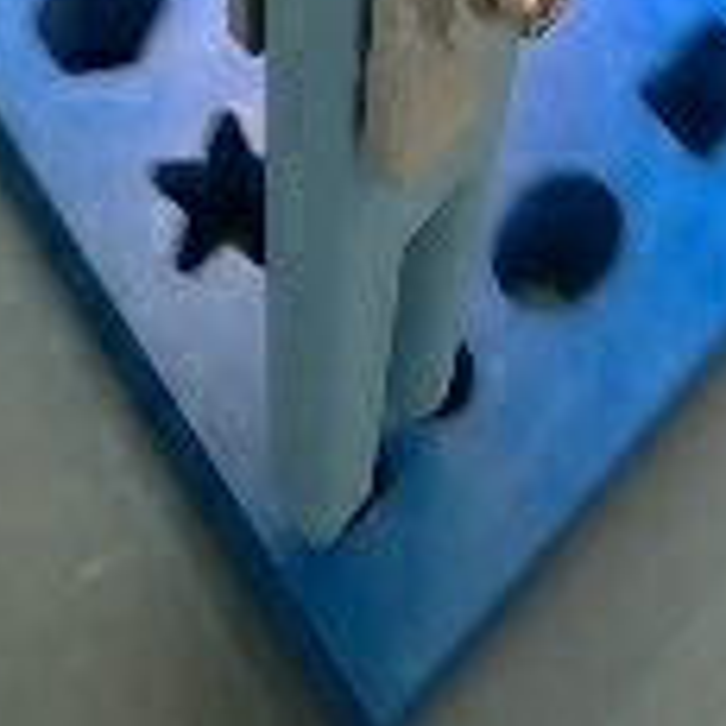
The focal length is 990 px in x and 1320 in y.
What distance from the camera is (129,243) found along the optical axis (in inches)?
10.97

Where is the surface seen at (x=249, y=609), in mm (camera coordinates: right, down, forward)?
(-34, 54, 296)

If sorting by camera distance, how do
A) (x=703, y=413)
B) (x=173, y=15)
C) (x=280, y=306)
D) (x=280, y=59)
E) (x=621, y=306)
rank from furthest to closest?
1. (x=703, y=413)
2. (x=173, y=15)
3. (x=621, y=306)
4. (x=280, y=306)
5. (x=280, y=59)

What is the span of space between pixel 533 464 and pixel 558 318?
1.37 inches

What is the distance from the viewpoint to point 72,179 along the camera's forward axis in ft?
0.932

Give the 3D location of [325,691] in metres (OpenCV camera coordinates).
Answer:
(-0.011, 0.066, 0.271)

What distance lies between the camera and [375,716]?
9.46 inches

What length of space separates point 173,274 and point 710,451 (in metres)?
0.176

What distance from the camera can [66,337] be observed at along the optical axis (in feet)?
1.053

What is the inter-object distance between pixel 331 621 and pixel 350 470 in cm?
4.4

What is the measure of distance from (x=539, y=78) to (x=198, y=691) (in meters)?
0.174

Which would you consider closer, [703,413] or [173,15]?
[173,15]

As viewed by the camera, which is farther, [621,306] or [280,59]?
[621,306]

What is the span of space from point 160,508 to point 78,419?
0.035m

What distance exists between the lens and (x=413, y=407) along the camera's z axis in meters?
0.245

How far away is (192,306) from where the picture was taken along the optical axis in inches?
10.77

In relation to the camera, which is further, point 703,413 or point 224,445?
point 703,413

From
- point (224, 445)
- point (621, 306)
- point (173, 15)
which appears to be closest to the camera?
point (224, 445)

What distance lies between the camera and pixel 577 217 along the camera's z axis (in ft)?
1.026

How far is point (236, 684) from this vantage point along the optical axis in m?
0.288

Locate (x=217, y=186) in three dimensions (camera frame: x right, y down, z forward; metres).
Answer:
(-0.044, -0.041, 0.298)

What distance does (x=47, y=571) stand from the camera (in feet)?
0.965

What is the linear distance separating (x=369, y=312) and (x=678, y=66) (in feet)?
0.632
